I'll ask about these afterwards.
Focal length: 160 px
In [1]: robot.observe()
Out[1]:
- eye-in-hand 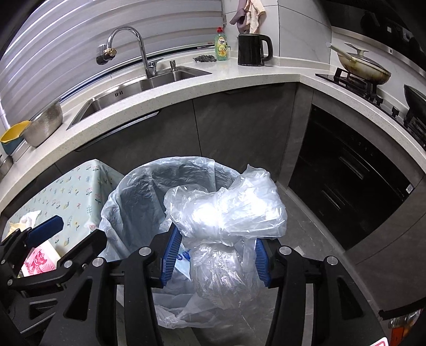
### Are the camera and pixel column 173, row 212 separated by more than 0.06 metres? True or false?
True

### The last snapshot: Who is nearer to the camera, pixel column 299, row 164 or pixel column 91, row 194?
Should be pixel column 91, row 194.

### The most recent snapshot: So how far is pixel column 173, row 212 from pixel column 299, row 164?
Close to 0.915 metres.

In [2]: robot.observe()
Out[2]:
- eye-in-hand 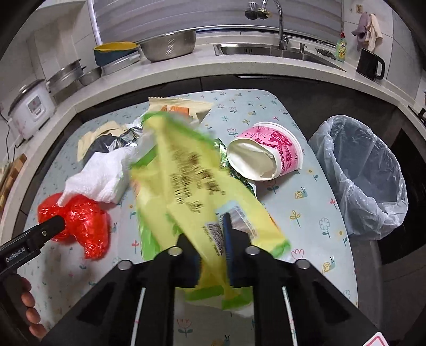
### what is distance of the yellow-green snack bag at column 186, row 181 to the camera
Looks like 0.111 metres.

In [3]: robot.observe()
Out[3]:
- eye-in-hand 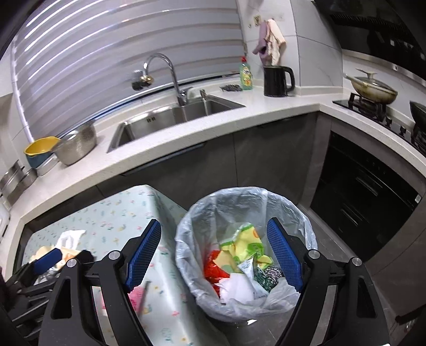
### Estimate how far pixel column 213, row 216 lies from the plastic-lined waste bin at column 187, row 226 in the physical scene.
0.078 metres

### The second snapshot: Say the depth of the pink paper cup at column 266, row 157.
Roughly 0.147 metres.

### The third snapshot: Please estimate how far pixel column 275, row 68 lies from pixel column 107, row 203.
It comes to 0.877 metres.

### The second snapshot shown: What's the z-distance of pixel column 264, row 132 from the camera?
Close to 0.179 metres.

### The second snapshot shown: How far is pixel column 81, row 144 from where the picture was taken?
It's about 0.277 metres away.

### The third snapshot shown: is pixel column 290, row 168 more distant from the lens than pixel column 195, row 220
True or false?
True

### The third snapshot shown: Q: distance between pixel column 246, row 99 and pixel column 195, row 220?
0.637 metres

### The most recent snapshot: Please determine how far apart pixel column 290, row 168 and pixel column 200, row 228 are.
It's about 0.671 metres.

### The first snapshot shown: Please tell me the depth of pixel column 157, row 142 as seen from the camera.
Maybe 0.504 metres.

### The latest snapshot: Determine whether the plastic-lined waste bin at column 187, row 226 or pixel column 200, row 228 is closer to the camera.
The closer one is the plastic-lined waste bin at column 187, row 226.

